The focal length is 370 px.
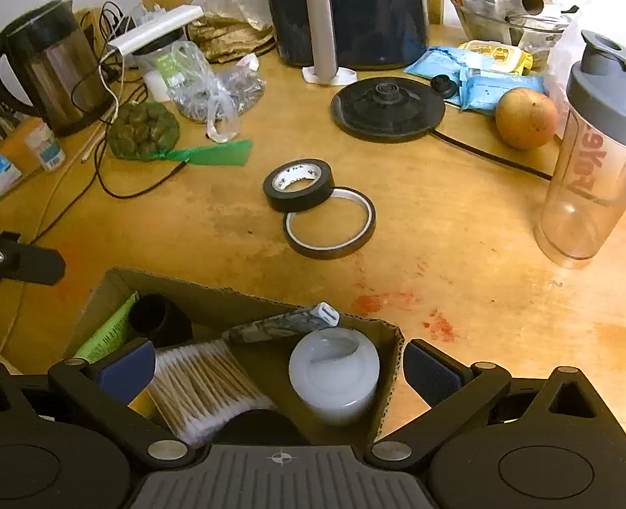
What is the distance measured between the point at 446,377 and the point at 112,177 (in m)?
0.53

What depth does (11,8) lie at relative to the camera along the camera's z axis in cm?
96.7

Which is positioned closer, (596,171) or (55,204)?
(596,171)

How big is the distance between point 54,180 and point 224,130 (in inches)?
12.39

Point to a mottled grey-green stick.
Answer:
[279, 326]

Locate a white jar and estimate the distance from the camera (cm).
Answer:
(333,376), 21.9 cm

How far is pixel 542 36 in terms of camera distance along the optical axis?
1.422 feet

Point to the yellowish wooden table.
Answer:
[463,261]

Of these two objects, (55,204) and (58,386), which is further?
(55,204)

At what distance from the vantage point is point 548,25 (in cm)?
40.5

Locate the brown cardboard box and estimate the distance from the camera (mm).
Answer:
(203, 289), 263 mm

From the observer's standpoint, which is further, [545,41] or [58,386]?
[545,41]

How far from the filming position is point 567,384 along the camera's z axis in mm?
81

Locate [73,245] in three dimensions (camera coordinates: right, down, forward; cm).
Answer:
(-30.3, -1.1, 42.0)

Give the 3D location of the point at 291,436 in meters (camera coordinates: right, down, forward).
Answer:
(-0.012, 0.116, 0.226)

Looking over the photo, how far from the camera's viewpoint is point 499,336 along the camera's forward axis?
0.28 m

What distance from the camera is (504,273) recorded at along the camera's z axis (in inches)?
12.43

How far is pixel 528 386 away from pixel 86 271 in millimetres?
441

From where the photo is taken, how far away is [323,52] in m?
0.47

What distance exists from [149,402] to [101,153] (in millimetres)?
429

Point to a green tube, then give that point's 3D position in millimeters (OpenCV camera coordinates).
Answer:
(109, 332), at (-160, 63, 269)

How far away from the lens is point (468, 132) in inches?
17.13
